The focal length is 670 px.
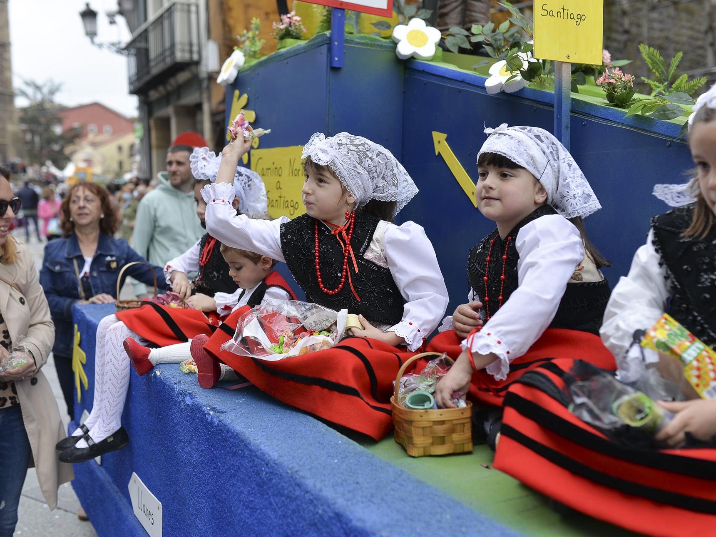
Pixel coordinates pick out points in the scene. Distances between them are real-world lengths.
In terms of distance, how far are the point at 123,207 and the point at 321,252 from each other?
43.9 feet

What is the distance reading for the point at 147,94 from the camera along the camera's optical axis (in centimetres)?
1846

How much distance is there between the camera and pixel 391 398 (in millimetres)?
2028

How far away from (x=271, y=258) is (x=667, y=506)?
1.96m

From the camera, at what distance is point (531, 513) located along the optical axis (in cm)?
153

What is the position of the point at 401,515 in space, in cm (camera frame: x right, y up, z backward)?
(9, -51, -138)

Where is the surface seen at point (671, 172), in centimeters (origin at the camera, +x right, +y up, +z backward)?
(117, 36, -248)

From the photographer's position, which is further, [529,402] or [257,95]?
[257,95]

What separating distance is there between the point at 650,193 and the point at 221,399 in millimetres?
1770

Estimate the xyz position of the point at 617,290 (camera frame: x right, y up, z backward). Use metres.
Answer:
(0.67, -0.06, -1.71)

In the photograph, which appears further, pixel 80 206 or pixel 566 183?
pixel 80 206

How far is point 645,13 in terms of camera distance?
9.94 meters

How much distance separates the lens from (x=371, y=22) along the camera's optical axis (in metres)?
4.40

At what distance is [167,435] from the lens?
8.46 ft

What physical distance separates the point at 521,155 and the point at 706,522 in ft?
3.86

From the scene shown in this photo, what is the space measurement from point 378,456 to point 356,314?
30.5 inches

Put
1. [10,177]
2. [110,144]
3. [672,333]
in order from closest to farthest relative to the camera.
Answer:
[672,333], [10,177], [110,144]

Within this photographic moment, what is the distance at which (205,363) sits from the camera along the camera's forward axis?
7.98 feet

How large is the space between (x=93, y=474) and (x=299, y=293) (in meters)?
1.60

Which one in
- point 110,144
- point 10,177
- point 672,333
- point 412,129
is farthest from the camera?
point 110,144

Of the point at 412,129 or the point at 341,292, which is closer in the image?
the point at 341,292

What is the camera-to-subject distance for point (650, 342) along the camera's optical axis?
61.0 inches

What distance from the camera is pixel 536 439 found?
59.9 inches
